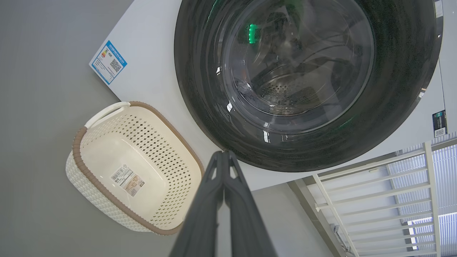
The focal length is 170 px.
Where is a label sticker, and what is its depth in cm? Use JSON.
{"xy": [110, 63], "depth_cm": 43.7}
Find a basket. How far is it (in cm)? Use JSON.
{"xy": [135, 170], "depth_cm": 47.2}
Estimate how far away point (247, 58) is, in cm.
37.5
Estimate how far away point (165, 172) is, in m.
0.52
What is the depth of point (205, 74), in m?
0.36
